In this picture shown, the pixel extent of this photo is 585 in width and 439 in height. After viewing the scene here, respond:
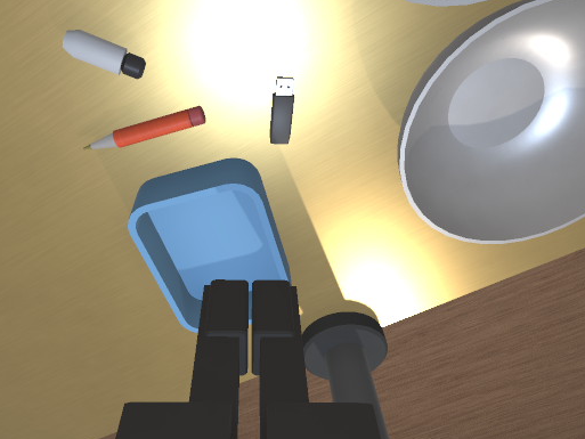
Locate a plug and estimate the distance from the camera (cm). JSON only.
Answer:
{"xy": [282, 111], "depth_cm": 32.9}

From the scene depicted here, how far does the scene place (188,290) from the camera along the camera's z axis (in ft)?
1.399

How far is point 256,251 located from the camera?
0.407 m

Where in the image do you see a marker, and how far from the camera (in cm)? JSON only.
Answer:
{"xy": [152, 129], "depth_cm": 32.0}

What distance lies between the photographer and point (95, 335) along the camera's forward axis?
45.5 centimetres

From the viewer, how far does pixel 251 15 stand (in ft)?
0.973

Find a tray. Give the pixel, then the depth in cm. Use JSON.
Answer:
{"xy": [206, 233], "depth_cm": 39.0}

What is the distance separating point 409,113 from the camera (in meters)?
0.286

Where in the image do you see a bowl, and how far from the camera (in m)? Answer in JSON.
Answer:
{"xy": [539, 114], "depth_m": 0.356}

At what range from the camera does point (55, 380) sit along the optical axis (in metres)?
0.490

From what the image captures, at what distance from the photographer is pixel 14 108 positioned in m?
0.313

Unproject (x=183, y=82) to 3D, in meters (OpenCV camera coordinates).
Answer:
(-0.078, -0.096, 0.317)

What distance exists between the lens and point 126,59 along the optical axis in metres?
0.289
